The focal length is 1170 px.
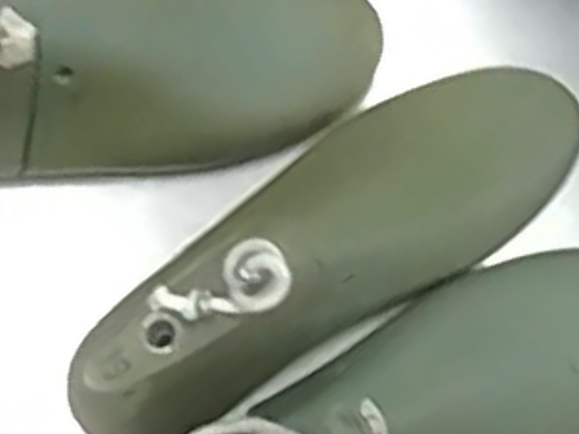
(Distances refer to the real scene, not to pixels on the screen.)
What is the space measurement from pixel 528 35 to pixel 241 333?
22.7 centimetres

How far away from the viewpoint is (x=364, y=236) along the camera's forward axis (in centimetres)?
45.5

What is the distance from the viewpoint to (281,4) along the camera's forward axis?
51.5 centimetres

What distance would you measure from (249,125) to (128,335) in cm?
12.6

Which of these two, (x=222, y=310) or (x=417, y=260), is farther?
(x=417, y=260)

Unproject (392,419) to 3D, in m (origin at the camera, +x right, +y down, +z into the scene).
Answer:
(0.038, 0.075, 0.431)

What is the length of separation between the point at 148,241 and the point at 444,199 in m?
0.132

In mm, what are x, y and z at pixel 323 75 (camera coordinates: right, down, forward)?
(15, -63, 524)

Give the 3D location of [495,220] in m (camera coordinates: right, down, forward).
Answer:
(0.087, 0.002, 0.503)

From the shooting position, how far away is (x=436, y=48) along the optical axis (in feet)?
1.885

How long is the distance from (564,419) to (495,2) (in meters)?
0.207

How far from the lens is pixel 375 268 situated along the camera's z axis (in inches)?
18.28

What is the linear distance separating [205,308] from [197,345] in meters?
0.016

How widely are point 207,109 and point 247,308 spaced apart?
0.112 m

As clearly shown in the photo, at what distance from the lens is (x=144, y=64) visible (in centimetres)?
48.4

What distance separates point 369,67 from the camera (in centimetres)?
53.8

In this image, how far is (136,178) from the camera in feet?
1.725

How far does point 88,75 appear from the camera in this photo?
480 millimetres

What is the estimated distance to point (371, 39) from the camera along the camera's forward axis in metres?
0.536
